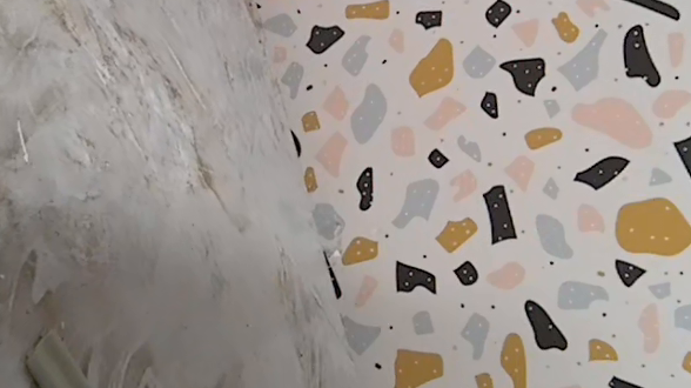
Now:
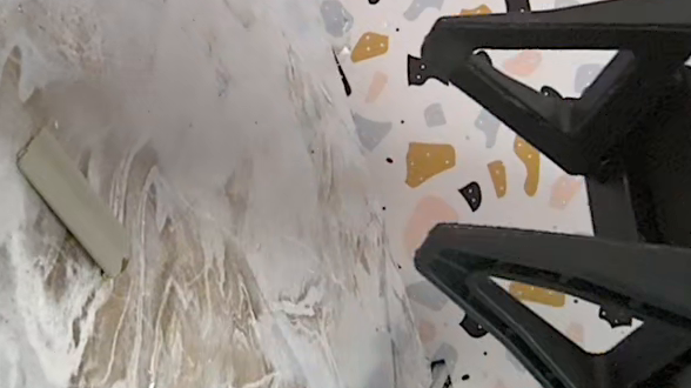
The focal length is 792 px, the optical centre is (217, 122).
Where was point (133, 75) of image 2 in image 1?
[134, 279]
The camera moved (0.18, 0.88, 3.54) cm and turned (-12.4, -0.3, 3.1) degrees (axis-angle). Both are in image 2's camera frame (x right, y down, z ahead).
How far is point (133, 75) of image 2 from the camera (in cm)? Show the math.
In image 1: (134, 279)
Lens distortion: small, but non-square pixels can throw off triangulation
Estimated depth ≈ 37.4 cm
